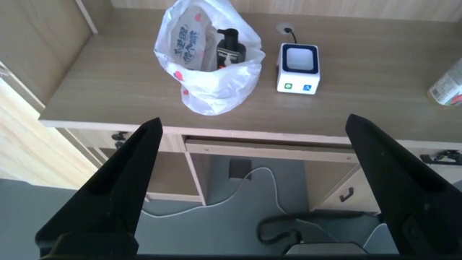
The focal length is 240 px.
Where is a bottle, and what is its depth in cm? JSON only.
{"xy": [229, 49], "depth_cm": 52.7}
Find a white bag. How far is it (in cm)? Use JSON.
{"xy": [215, 89], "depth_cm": 50.1}
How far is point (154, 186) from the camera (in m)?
1.10
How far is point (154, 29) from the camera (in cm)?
74.1
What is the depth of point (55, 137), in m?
0.71
